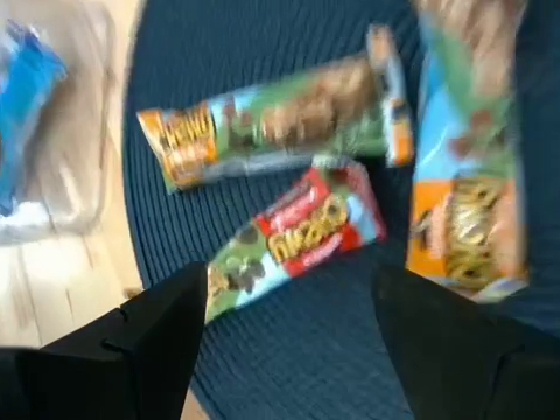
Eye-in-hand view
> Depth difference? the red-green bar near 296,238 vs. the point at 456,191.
2.5 cm
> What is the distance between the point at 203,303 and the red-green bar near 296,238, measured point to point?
5.5 cm
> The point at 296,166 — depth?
16.1 cm
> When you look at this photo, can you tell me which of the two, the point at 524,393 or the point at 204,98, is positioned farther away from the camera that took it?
the point at 204,98
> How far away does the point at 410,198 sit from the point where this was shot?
14.1 cm
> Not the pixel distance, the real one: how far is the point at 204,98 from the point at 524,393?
17.3 cm
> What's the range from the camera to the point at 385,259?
14.4 cm
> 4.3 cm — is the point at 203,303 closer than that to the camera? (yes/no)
no
